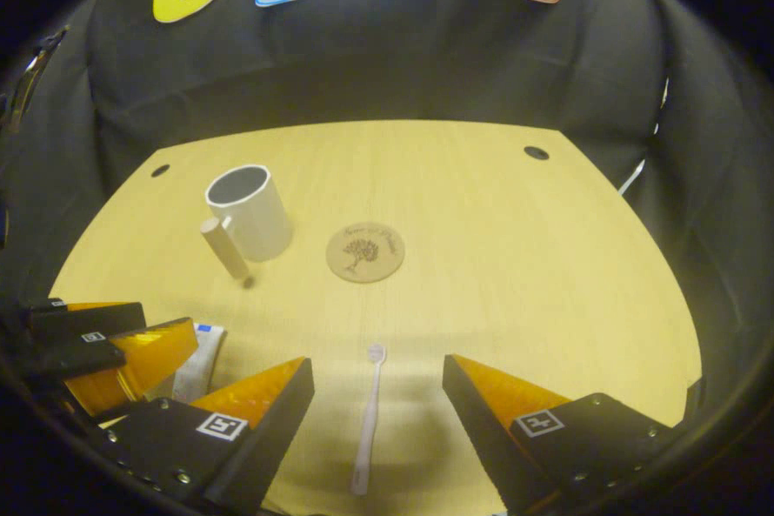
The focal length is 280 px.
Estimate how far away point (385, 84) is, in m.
0.514
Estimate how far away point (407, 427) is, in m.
0.186
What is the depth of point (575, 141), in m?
0.556
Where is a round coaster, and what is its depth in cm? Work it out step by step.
Pixel: (367, 244)
Edge pixels: (326, 252), (403, 252)
Size in pixels = 403 - 326 = 77 px
Actual size ~ 9.3 cm
Distance from the camera = focal length * actual size / size in pixels = 280 * 9.3 / 77 = 33.8 cm
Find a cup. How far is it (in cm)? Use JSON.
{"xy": [243, 200], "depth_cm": 25.8}
